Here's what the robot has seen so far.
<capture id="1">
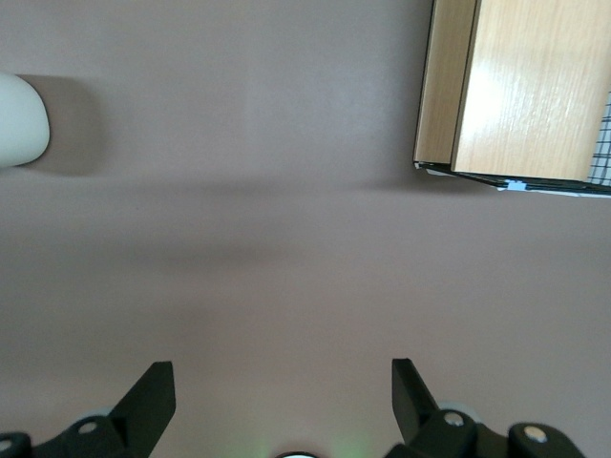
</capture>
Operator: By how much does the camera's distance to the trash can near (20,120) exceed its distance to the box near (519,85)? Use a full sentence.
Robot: The distance from the camera to the trash can near (20,120) exceeds that to the box near (519,85) by 7.9 cm.
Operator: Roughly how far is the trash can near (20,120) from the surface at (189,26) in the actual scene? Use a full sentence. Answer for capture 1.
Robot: The real-world distance between the trash can near (20,120) and the surface at (189,26) is approximately 25.1 cm.
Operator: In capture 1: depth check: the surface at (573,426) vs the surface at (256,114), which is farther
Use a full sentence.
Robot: Comparing the surface at (256,114) and the surface at (573,426), the more distant object is the surface at (573,426).
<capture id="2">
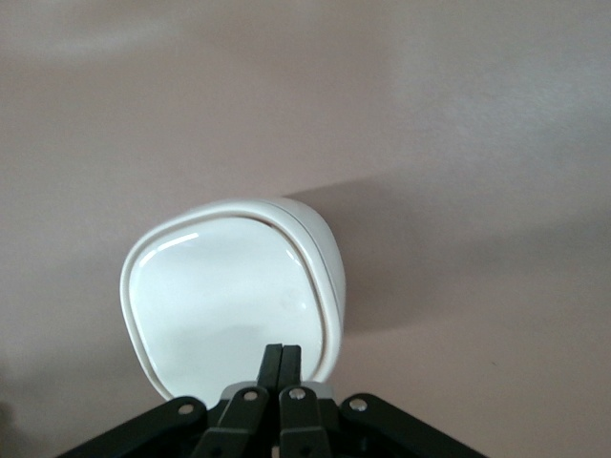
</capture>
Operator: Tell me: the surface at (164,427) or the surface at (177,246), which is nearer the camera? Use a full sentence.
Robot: From the camera's viewpoint, the closer of the surface at (164,427) and the surface at (177,246) is the surface at (164,427).
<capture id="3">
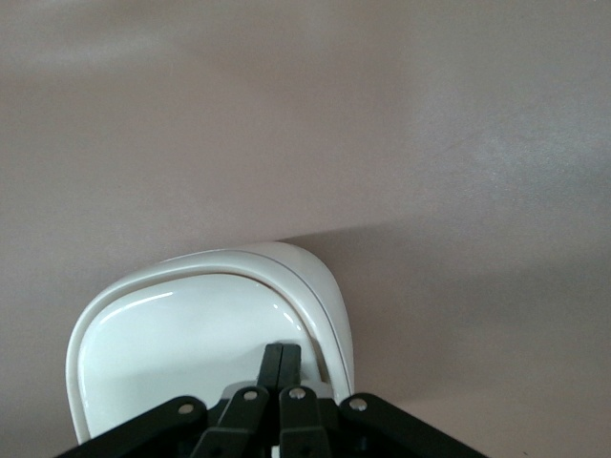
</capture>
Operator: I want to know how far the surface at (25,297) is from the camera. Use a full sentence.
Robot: The photo places the surface at (25,297) at a depth of 33.0 cm.
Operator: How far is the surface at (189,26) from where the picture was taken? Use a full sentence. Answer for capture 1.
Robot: Measured from the camera, the surface at (189,26) is 50.3 cm away.
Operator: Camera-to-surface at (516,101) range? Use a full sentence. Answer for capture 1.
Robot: The surface at (516,101) lies at roughly 39.1 cm from the camera.
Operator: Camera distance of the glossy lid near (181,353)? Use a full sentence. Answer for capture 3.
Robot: From where the picture was taken, the glossy lid near (181,353) is about 15.9 cm away.
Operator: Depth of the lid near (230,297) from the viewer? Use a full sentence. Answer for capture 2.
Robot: The lid near (230,297) lies at roughly 21.2 cm from the camera.
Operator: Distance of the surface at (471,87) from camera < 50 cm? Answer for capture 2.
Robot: yes
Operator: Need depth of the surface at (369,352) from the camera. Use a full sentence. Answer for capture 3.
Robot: The depth of the surface at (369,352) is 28.6 cm.
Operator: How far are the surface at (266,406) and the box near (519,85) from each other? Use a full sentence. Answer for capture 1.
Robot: The 3D distance between the surface at (266,406) and the box near (519,85) comes to 62.0 cm.
